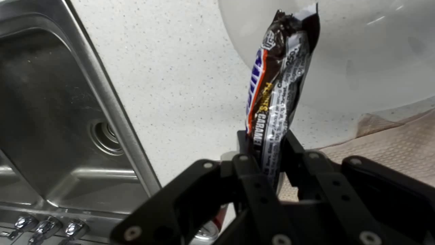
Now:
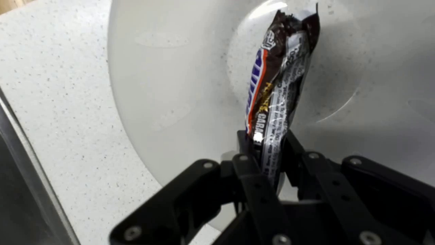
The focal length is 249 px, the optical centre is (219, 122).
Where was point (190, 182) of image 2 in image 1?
on the gripper
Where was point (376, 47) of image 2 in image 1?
out of view
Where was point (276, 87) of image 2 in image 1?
moved
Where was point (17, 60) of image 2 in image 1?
out of view
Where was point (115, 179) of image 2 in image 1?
[181, 91]
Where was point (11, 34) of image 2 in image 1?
out of view
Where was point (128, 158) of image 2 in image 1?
[195, 72]
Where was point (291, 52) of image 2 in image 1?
moved
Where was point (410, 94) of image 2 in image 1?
out of view
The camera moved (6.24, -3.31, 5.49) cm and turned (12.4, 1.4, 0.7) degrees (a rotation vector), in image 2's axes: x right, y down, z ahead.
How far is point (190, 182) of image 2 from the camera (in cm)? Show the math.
In image 1: it moves with the camera, so can't triangulate
Estimated depth ≈ 10.8 cm
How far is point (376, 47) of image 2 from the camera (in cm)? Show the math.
In image 1: out of view, so can't triangulate
Estimated depth ≈ 17.8 cm
